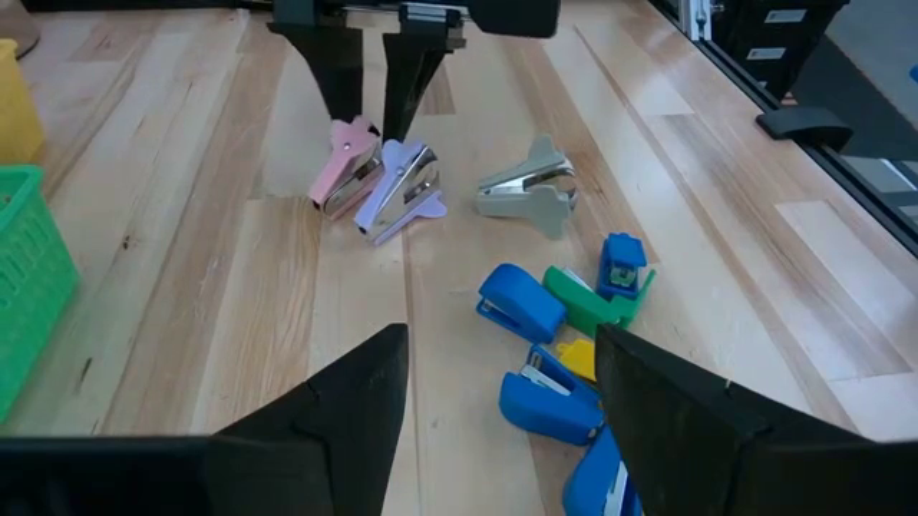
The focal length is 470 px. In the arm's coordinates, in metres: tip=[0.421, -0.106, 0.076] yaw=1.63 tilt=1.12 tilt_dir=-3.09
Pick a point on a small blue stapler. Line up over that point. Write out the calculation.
Small blue stapler: at (550, 403)
Where the gripper would land: (486, 475)
Gap right in the image ≈ 0.023 m
Gap up in the image ≈ 0.020 m
Image right, in the arm's axes = (cos(yaw), sin(yaw)) = (cos(1.63), sin(1.63)) = (-0.059, 0.998)
Image up, in the arm's axes = (-sin(yaw), cos(yaw)) = (-0.998, -0.059)
Move = gap right × image right + gap up × image up = 0.023 × (-0.059, 0.998) + 0.020 × (-0.998, -0.059) = (-0.021, 0.022) m
Target = tip + move = (0.421, -0.106) + (-0.021, 0.022) = (0.400, -0.084) m
Length of the move = √((-0.021)² + 0.022²) = 0.030 m
Lined up before moving (within 0.02 m)? 0.030 ≥ 0.02, so no
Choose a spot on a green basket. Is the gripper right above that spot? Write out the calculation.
Green basket: at (39, 277)
Where the gripper would land: (486, 475)
Gap right in the image ≈ -0.188 m
Gap up in the image ≈ 0.067 m
Image right, in the arm's axes = (cos(yaw), sin(yaw)) = (cos(1.63), sin(1.63)) = (-0.059, 0.998)
Image up, in the arm's axes = (-sin(yaw), cos(yaw)) = (-0.998, -0.059)
Move = gap right × image right + gap up × image up = -0.188 × (-0.059, 0.998) + 0.067 × (-0.998, -0.059) = (-0.056, -0.192) m
Target = tip + move = (0.421, -0.106) + (-0.056, -0.192) = (0.365, -0.298) m
Length of the move = √((-0.056)² + (-0.192)²) = 0.200 m
Lined up (within 0.02 m)? 0.200 ≥ 0.02, so no
